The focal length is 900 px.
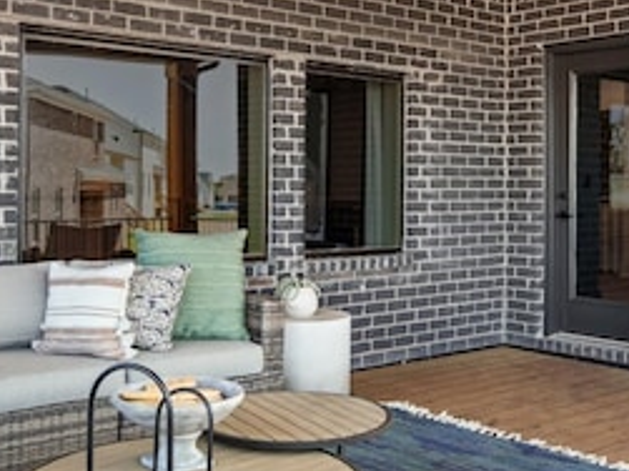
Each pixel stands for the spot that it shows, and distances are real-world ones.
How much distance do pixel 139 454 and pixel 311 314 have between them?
1.93 meters

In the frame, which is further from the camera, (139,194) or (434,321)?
(434,321)

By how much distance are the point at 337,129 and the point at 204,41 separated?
1.15 meters

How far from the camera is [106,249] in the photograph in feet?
16.9

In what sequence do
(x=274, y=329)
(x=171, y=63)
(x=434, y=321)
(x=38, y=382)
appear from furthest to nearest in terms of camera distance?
(x=434, y=321), (x=171, y=63), (x=274, y=329), (x=38, y=382)

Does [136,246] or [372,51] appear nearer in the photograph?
[136,246]

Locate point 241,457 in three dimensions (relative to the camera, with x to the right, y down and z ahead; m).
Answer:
(-0.22, 0.68, 2.86)

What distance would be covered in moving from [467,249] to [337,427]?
3.62 metres

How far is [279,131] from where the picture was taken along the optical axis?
5562mm

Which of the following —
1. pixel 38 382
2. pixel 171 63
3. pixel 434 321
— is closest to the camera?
pixel 38 382

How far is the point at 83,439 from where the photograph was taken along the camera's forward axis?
376 cm

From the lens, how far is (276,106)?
18.2 feet

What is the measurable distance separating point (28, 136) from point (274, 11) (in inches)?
65.9

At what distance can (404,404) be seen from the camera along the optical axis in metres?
4.95

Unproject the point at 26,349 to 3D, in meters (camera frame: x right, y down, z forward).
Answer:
(-1.25, 0.49, 4.09)

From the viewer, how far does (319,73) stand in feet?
19.2

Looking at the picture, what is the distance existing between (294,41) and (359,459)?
9.02ft

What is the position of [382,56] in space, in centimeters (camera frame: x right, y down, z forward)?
(47, -122, 603)

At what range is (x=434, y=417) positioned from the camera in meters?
4.67

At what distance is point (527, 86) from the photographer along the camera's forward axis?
6604mm

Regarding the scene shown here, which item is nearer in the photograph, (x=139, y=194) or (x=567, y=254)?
(x=139, y=194)

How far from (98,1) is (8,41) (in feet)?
1.77

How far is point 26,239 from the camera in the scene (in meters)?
4.78
